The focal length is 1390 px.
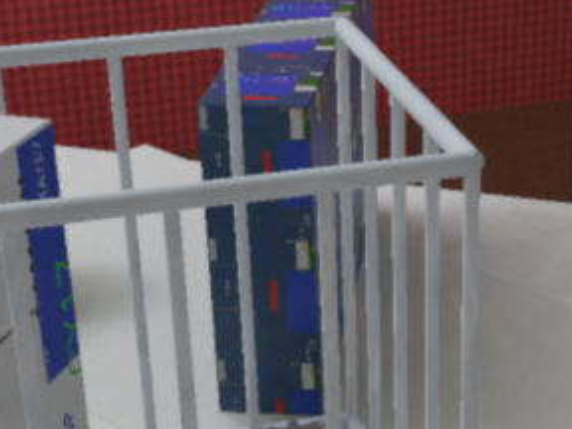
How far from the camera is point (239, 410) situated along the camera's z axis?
74.3cm

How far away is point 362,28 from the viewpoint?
878 millimetres

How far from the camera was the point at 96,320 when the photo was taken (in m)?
0.852

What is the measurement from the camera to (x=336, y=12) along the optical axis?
823mm

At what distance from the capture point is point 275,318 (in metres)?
0.718

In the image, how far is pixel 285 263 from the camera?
2.311 feet
